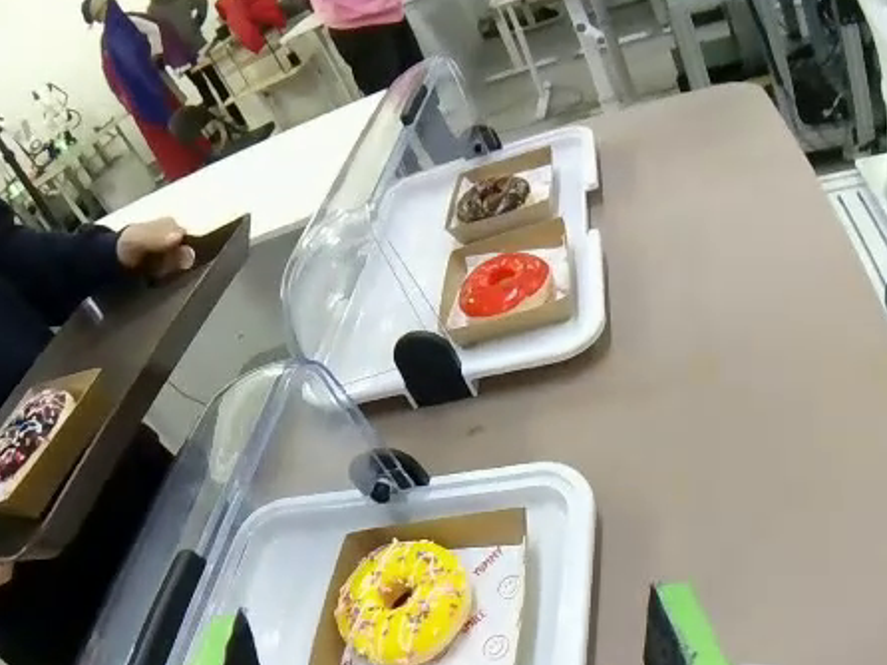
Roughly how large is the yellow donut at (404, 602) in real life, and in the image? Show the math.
Actual size: about 9.2 cm
Edges: (362, 656), (448, 549)
Size in the image = sqrt((448 - 362)^2 + (656 - 549)^2) = 137 px
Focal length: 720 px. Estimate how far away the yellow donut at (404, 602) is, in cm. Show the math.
Distance = focal length * actual size / size in the image = 720 * 9.2 / 137 = 48.4 cm
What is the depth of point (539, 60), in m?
3.530
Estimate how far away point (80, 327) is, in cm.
67.0
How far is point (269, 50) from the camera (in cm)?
353.4
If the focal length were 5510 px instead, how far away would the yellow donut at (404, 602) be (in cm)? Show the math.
Distance = focal length * actual size / size in the image = 5510 * 9.2 / 137 = 370.0 cm
